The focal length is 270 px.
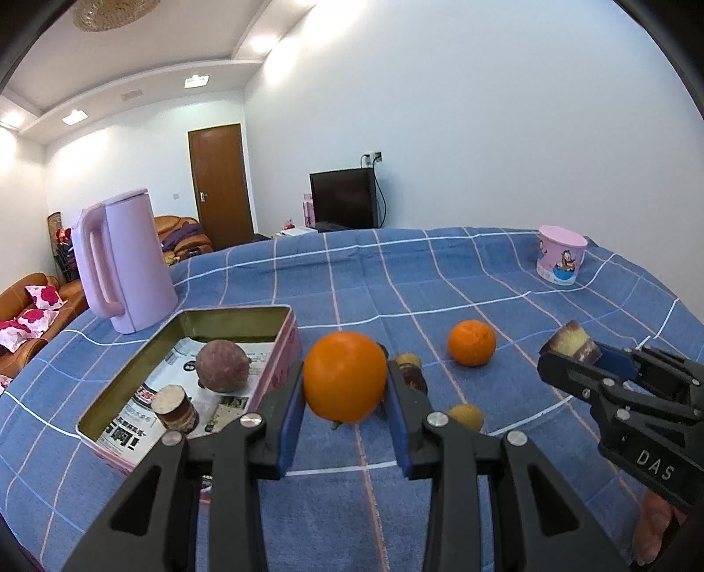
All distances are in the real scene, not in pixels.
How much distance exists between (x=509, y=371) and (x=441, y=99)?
1.46 meters

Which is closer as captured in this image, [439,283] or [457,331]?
[457,331]

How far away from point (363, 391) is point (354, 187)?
1.78m

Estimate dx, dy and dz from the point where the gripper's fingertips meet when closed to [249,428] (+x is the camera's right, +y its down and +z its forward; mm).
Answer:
(-29, 4, -59)

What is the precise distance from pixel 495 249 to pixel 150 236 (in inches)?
23.58

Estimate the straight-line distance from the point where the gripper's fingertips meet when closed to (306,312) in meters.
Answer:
0.22

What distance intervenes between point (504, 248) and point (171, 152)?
174.28 inches

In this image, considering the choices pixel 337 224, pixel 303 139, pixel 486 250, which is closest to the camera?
pixel 486 250

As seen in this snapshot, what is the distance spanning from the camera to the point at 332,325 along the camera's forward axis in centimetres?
31.4

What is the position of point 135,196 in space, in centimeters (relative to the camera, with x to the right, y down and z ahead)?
(-31.6, -15.8, 29.2)

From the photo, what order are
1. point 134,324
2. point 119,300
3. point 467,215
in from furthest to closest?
point 467,215 → point 134,324 → point 119,300

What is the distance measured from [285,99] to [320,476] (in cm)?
322.4

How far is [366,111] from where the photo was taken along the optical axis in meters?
1.52

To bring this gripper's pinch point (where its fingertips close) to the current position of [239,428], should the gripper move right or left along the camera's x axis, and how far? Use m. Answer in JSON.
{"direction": "left", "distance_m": 0.032}

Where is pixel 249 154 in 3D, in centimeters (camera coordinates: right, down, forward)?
(-151.8, -234.6, 367.1)

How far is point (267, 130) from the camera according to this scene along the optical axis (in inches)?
113.26

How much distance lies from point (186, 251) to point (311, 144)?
187.5 cm

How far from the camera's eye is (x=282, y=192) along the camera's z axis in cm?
303.8

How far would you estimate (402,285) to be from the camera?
40.0 centimetres

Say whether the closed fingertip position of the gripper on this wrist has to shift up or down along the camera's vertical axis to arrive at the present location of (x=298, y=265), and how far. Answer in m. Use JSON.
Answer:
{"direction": "up", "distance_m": 0.092}

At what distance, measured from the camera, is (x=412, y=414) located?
8.1 cm

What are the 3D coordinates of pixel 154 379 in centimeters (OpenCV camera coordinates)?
(-19.8, 8.2, 22.0)

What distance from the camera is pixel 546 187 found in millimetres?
828

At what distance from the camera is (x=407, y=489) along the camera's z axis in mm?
132

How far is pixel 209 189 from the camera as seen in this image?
3585mm

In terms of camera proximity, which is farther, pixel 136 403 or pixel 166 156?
pixel 166 156
